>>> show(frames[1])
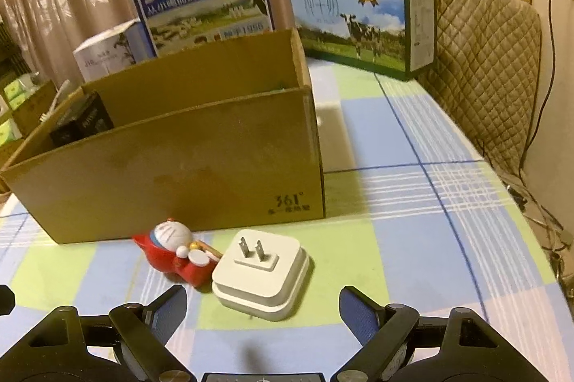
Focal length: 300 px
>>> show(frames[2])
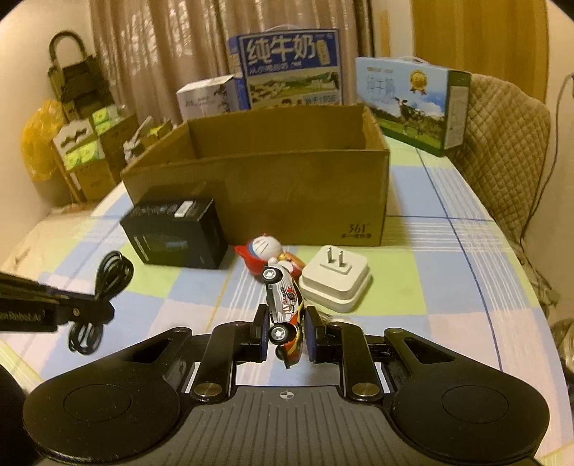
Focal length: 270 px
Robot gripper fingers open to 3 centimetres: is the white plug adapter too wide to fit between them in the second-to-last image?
Yes.
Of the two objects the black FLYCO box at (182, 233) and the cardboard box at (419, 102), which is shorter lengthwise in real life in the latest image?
The black FLYCO box.
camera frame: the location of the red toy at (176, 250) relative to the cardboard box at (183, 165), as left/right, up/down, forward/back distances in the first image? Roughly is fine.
1 centimetre left, 7 centimetres down, 0 centimetres forward.
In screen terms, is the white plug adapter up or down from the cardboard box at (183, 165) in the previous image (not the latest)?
Down.
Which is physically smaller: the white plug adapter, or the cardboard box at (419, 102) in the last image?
The white plug adapter.
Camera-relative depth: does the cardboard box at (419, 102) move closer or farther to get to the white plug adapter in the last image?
Closer.
